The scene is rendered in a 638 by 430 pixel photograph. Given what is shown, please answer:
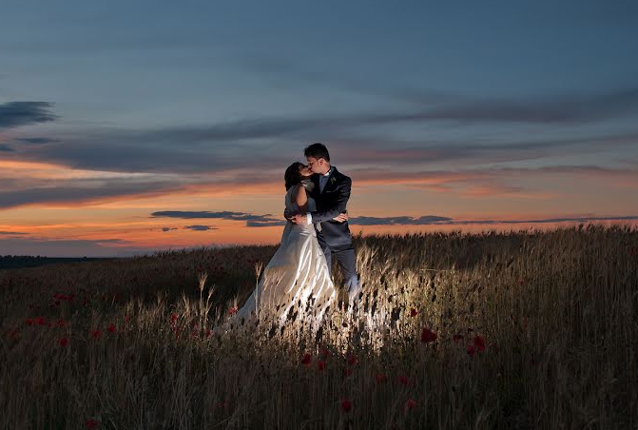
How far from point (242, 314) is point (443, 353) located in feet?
11.9

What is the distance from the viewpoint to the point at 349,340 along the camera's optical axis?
537 centimetres

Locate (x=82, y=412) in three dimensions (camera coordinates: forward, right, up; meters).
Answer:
(3.94, -1.53, -1.27)

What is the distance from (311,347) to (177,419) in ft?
6.66

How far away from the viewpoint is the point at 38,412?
13.2 feet

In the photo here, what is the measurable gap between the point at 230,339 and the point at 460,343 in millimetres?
2216

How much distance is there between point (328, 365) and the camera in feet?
17.0

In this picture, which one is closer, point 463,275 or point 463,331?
point 463,331

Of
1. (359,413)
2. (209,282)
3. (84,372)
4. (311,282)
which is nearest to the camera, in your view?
(359,413)

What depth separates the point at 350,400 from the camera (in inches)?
144

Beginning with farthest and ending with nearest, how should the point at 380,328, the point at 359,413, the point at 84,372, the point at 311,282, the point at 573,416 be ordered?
the point at 311,282 → the point at 380,328 → the point at 84,372 → the point at 359,413 → the point at 573,416

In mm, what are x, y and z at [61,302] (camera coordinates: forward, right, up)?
(10230, -4318, -1460)

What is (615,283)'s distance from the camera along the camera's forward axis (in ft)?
25.6

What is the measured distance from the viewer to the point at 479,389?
4662mm

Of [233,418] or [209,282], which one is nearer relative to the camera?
[233,418]

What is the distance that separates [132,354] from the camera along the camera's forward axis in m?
6.03

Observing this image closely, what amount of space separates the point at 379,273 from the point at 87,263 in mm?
17051

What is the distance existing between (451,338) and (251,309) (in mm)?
3269

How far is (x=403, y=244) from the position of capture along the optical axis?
1592 centimetres

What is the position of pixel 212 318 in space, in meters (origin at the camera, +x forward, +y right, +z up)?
(9.82, -1.70, -1.65)

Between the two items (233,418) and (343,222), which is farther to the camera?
(343,222)

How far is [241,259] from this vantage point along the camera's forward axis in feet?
55.1

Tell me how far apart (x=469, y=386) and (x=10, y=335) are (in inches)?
180
